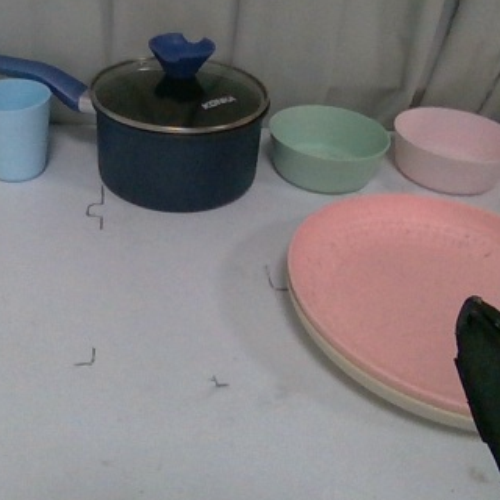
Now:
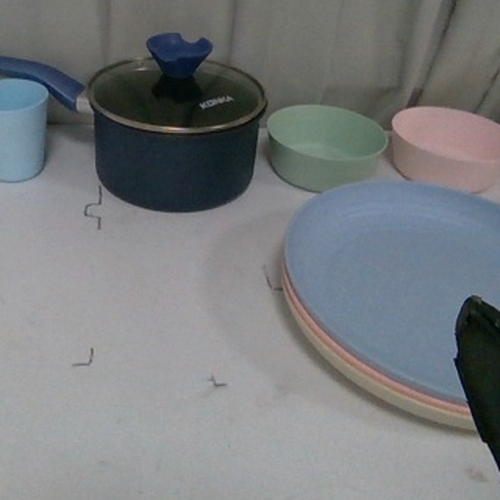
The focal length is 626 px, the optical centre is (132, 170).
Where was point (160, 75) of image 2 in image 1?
[162, 76]
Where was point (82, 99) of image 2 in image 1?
[84, 99]
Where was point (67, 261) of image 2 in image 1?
[70, 261]
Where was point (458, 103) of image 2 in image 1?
[461, 104]
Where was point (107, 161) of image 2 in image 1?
[109, 161]
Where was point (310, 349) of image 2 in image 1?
[311, 349]
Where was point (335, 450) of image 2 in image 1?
[336, 451]
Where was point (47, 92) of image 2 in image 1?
[50, 92]
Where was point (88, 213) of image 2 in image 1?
[90, 213]
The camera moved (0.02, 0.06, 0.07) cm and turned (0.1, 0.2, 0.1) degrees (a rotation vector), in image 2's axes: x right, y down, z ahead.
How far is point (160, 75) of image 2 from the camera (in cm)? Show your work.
In image 1: (162, 76)
Lens distortion: small
Without the rotation = (162, 76) rotated by (-0.1, -0.2, -0.1) degrees = (160, 77)
Shift in y = 77 - 75 = 2 px, too small to triangulate
Depth ≈ 60.5 cm
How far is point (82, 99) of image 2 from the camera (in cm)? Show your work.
In image 1: (84, 99)
Lens distortion: small
Without the rotation = (84, 99) rotated by (-0.1, -0.2, -0.1) degrees = (82, 100)
Shift in y = 100 - 99 = 1 px, too small to triangulate
Depth ≈ 61.1 cm
